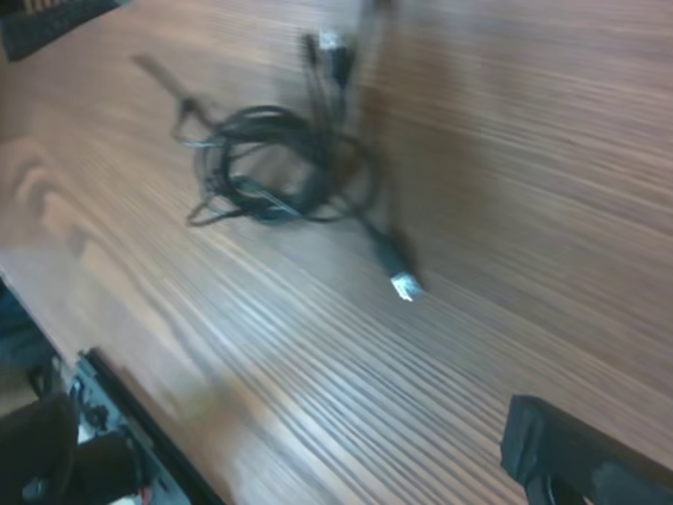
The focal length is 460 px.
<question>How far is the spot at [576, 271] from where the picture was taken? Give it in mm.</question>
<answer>232 mm</answer>
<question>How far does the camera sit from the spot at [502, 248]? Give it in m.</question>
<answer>0.250 m</answer>
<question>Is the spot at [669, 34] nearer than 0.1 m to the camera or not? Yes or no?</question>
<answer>no</answer>
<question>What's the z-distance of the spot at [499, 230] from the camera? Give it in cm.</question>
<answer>25.1 cm</answer>
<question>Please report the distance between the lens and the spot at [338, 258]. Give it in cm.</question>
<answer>31.1 cm</answer>
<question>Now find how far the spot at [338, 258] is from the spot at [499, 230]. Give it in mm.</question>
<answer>106 mm</answer>
